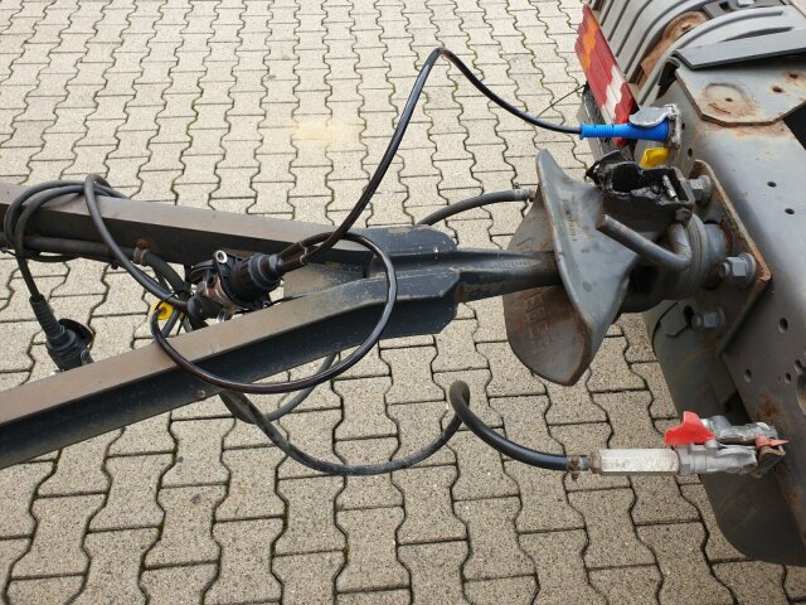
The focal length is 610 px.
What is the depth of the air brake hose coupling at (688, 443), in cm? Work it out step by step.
Edge pixels: (590, 455), (784, 455)
True size ≈ 24.2 cm
Apparent size = 784 - 590 = 194 px
Depth = focal length × true size / apparent size = 610 × 24.2 / 194 = 76.1 cm
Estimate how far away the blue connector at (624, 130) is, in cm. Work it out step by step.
Edge pixels: (580, 134), (669, 131)
True size ≈ 14.4 cm
Apparent size = √((669 - 580)² + (134 - 131)²) = 89 px
Depth = focal length × true size / apparent size = 610 × 14.4 / 89 = 98.7 cm
